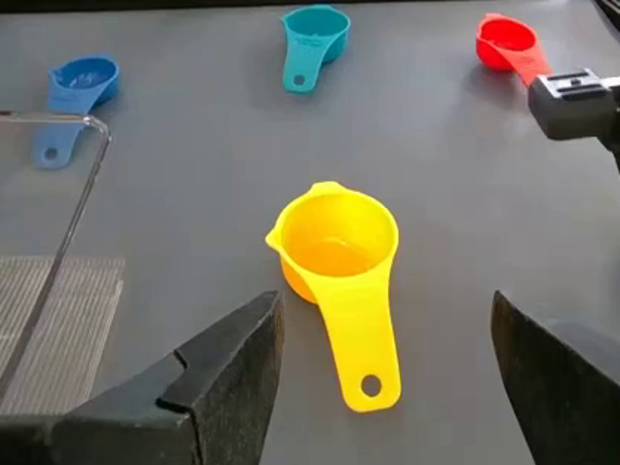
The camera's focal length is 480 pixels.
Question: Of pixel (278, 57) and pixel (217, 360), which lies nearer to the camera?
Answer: pixel (217, 360)

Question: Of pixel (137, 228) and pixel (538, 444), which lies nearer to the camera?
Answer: pixel (538, 444)

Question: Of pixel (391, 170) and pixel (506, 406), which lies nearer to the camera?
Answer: pixel (506, 406)

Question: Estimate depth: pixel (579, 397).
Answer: 7.0 cm

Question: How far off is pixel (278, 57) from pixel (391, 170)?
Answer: 20.9 cm

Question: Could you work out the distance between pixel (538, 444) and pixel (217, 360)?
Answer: 5.9 cm

